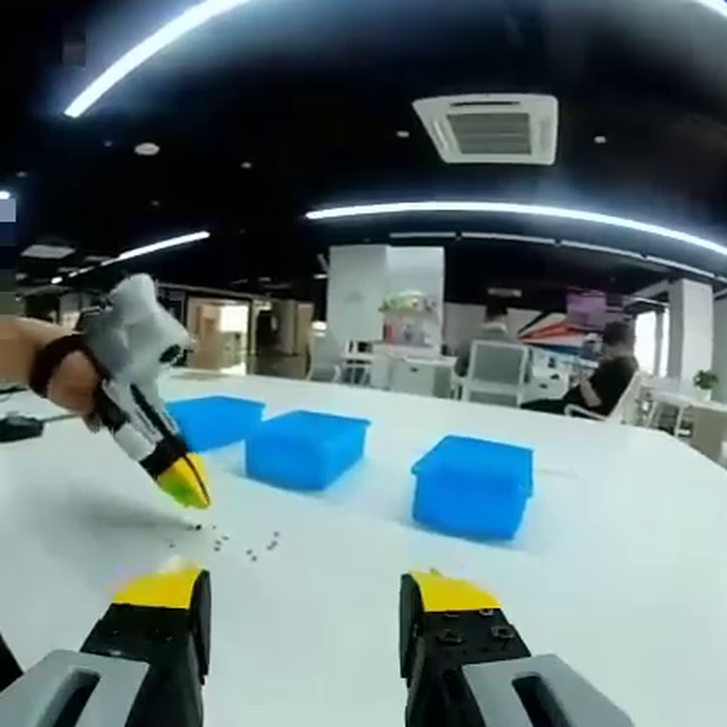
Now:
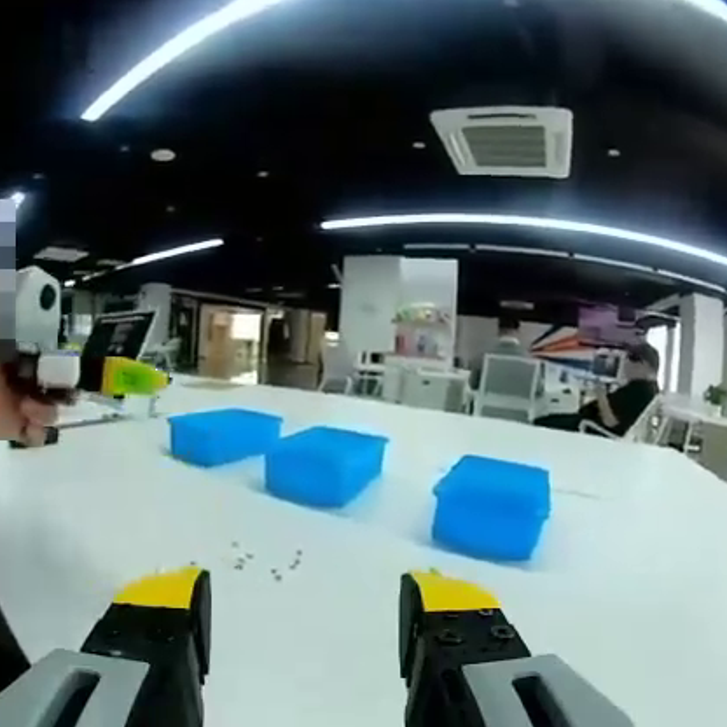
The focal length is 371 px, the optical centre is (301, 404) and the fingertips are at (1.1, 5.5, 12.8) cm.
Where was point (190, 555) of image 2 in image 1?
[169, 540]
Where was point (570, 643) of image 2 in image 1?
[556, 625]
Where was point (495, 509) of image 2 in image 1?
[477, 489]
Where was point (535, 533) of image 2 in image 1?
[518, 513]
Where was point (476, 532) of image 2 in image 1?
[458, 512]
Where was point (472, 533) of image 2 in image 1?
[454, 513]
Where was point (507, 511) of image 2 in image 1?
[489, 491]
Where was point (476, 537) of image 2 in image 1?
[458, 517]
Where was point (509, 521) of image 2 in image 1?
[491, 501]
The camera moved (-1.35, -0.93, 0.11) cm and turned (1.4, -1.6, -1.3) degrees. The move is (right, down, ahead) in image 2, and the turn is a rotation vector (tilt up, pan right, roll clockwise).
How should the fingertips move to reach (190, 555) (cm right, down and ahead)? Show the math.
In image 1: (169, 540)
Lens distortion: too large to triangulate
Depth ≈ 29.2 cm
Right of the camera ≈ -9.7 cm
Down from the camera ≈ 13.2 cm
Offset = (right, down, depth) - fingertips = (-9.7, 13.2, 29.2) - (1.1, 5.5, 12.8) = (-10.8, 7.7, 16.4) cm
Would the fingertips close on that exact spot? no
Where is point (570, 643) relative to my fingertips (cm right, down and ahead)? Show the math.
In image 1: (556, 625)
Lens distortion: too large to triangulate
Depth ≈ 17.1 cm
Right of the camera ≈ 19.4 cm
Down from the camera ≈ 17.4 cm
Offset = (right, down, depth) - fingertips = (19.4, 17.4, 17.1) - (1.1, 5.5, 12.8) = (18.3, 11.9, 4.3) cm
Would the fingertips close on that exact spot? no
